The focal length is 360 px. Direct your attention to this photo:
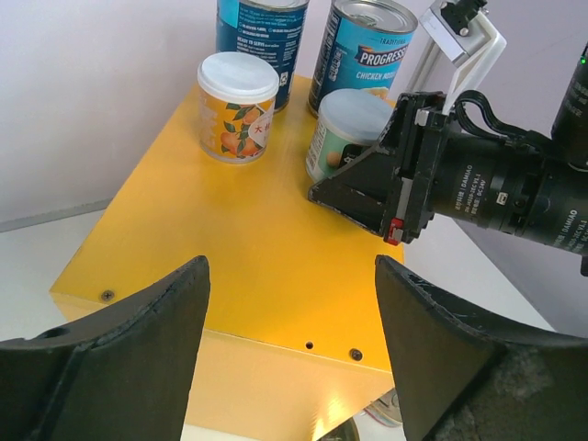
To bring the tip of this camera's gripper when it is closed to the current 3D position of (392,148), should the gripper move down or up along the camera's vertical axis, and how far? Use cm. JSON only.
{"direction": "up", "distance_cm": 6.9}

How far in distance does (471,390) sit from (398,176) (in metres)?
0.181

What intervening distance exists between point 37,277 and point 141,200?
0.436 meters

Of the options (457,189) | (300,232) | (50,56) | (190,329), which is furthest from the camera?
(50,56)

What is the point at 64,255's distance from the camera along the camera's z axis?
2.003ft

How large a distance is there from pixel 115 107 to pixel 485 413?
2.139 ft

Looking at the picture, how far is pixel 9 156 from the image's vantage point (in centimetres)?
55.8

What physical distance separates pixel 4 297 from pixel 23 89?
316 millimetres

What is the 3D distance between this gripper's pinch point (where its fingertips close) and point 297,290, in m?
0.114

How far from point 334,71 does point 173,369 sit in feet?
1.056

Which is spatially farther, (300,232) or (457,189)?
(300,232)

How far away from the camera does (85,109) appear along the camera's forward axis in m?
0.560

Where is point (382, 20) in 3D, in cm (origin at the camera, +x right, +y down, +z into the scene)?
(8.1, -18.9, 33.3)

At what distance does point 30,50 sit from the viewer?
470 mm

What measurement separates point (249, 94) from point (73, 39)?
36.7cm

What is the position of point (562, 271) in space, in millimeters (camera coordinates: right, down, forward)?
(542, 102, 720)

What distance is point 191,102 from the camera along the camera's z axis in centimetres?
37.6

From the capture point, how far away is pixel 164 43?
543 mm

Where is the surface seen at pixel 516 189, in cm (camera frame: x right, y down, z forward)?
(12.7, -1.8, 20.5)

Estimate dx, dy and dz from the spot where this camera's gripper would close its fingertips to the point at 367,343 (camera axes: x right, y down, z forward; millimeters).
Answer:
(51, 65, 94)

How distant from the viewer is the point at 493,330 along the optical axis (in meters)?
0.074

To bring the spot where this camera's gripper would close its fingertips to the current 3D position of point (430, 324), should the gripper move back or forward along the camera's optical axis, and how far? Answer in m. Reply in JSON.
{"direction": "back", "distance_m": 0.060}

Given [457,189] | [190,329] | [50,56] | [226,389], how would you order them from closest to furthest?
1. [190,329]
2. [457,189]
3. [226,389]
4. [50,56]

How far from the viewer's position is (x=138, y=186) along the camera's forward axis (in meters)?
0.291

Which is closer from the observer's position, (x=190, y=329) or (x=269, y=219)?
(x=190, y=329)

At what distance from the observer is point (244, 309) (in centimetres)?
24.2

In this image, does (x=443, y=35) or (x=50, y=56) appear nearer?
(x=443, y=35)
